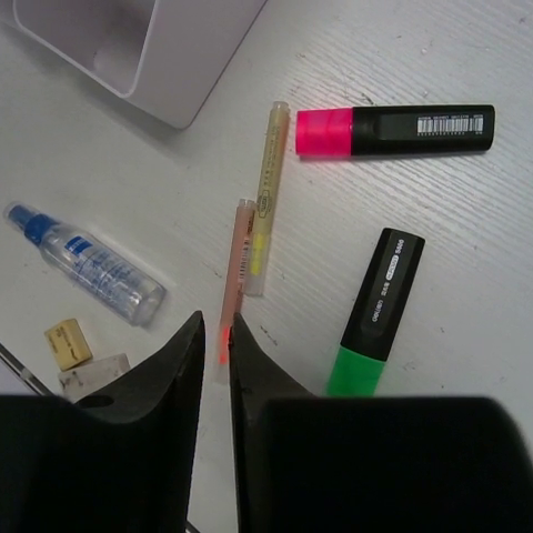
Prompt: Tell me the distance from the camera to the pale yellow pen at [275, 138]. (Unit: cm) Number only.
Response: 26.6

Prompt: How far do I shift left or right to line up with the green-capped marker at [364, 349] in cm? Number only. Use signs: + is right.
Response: +7.9

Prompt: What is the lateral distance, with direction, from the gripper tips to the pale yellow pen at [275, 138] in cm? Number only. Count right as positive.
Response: +3.0

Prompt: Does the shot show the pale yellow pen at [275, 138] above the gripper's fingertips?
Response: yes

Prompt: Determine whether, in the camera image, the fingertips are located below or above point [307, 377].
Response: above

